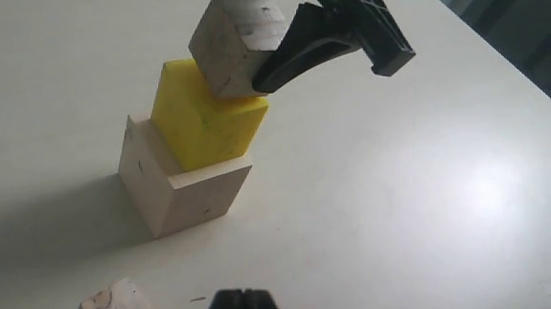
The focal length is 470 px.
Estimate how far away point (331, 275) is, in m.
0.457
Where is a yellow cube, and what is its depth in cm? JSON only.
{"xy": [207, 130], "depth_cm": 33.4}
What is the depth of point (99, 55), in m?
0.529
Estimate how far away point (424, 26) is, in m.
0.832
